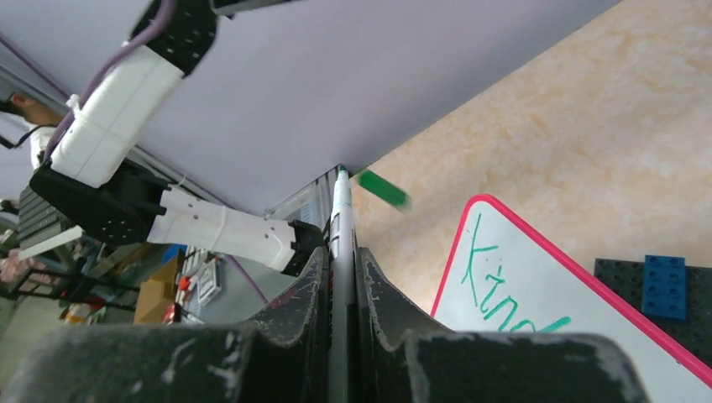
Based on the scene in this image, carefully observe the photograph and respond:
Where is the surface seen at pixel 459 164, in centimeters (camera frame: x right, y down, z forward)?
(18.3, -6.9, 64.2)

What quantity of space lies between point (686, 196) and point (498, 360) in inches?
20.74

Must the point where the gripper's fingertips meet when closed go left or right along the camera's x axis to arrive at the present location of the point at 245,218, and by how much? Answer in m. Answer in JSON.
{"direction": "left", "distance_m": 0.154}

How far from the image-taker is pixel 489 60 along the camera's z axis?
28.33 inches

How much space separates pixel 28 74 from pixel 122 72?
0.46 m

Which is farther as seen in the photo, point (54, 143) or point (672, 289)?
point (54, 143)

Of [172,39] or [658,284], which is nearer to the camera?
[172,39]

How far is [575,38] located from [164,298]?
2.34m

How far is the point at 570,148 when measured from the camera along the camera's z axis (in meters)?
0.53

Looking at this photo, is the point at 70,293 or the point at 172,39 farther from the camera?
the point at 70,293

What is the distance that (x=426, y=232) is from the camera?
60.9cm

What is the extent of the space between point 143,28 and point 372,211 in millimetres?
488

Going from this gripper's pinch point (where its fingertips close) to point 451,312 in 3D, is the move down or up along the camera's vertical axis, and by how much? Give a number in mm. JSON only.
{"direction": "down", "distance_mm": 85}

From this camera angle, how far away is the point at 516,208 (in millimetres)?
531

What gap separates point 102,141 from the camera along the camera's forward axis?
0.37 metres

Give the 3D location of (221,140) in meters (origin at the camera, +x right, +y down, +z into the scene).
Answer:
(-0.289, -0.136, 0.775)

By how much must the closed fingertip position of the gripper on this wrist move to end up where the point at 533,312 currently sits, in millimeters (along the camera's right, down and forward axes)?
(129, 56, 106)

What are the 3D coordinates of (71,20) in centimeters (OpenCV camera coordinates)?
(-45.7, -29.5, 57.6)

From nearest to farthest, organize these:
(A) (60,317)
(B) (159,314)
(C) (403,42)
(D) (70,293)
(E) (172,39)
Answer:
1. (E) (172,39)
2. (C) (403,42)
3. (B) (159,314)
4. (D) (70,293)
5. (A) (60,317)

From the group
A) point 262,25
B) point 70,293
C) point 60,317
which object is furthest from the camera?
point 60,317

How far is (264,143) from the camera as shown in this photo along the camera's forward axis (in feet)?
2.61

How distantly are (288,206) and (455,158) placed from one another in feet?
1.43

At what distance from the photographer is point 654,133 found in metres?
0.47

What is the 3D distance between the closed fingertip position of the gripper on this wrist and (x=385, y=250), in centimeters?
50.1

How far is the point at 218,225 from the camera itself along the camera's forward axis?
1.599ft

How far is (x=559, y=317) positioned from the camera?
0.769ft

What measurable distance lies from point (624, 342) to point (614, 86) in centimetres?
48.8
